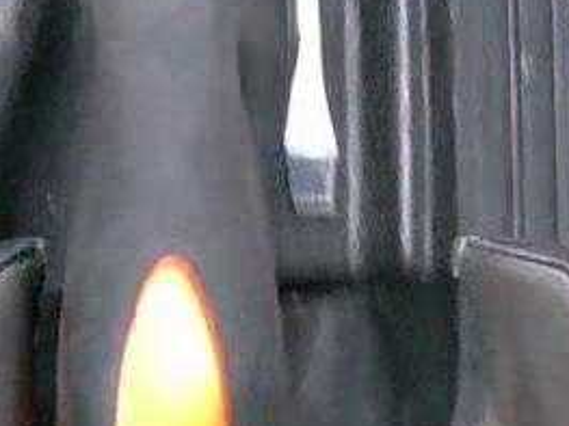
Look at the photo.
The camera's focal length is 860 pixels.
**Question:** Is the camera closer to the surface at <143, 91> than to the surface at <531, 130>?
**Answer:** yes

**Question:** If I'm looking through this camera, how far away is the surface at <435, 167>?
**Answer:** 12.7 cm

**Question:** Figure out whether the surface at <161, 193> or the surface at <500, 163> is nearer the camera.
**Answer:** the surface at <161, 193>

